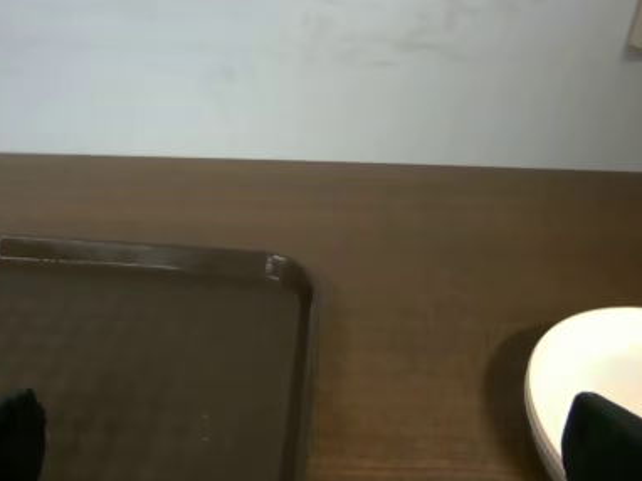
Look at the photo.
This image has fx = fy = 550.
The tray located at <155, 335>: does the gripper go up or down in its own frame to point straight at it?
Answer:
down
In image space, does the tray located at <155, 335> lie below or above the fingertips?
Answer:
above
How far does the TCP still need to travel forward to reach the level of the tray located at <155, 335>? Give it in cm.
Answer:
22.6
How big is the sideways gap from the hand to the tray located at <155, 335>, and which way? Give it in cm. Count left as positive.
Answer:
9.9
